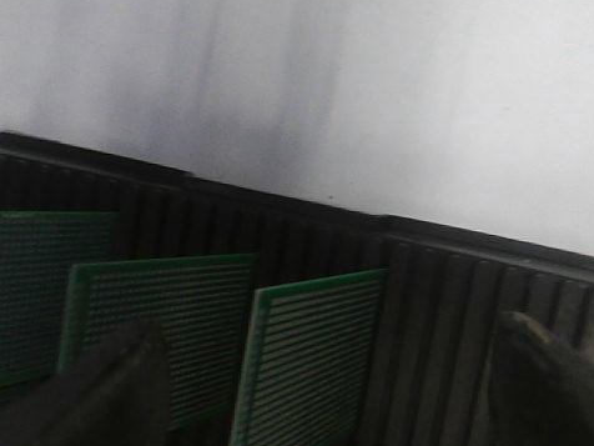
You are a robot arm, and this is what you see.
the spot at pixel (186, 284) to the black slotted rack at (444, 306) straight line (millimetres): 90
the spot at pixel (106, 181) to the spot at pixel (99, 240) straight line (millimetres): 26
the spot at pixel (232, 134) to the spot at pixel (389, 411) straight line (millimetres): 132
